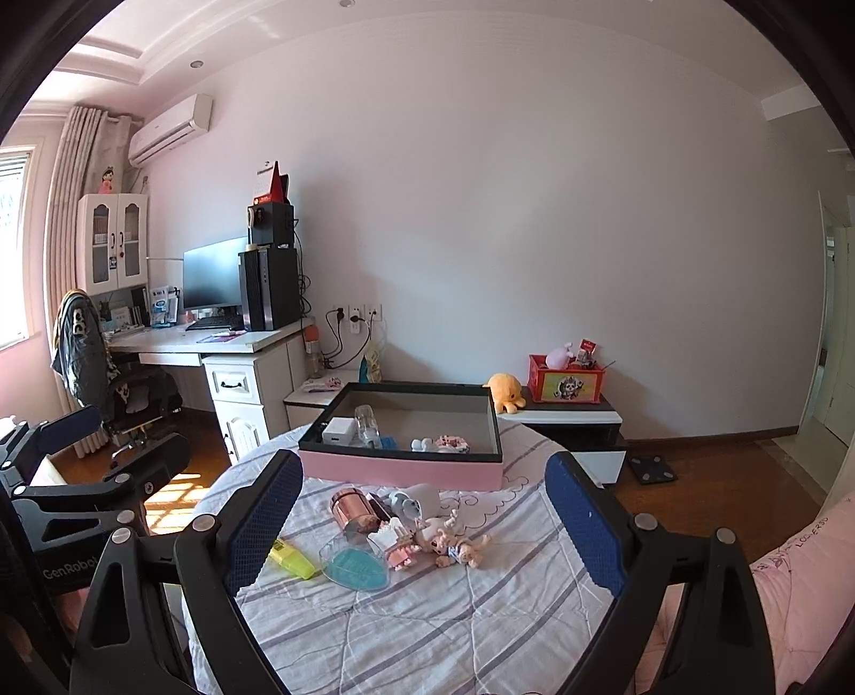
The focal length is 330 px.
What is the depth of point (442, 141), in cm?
131.5
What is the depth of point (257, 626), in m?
0.200
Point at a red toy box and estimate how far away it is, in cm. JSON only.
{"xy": [567, 380], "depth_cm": 134.7}
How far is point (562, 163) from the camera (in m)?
1.265
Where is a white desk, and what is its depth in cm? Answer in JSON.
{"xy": [224, 348], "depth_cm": 116.3}
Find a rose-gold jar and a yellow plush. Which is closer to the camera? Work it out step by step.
Rose-gold jar: pixel (349, 511), depth: about 32.6 cm
Yellow plush: pixel (503, 391), depth: about 131.5 cm
Depths: 32.6 < 131.5
Closer to the camera: rose-gold jar
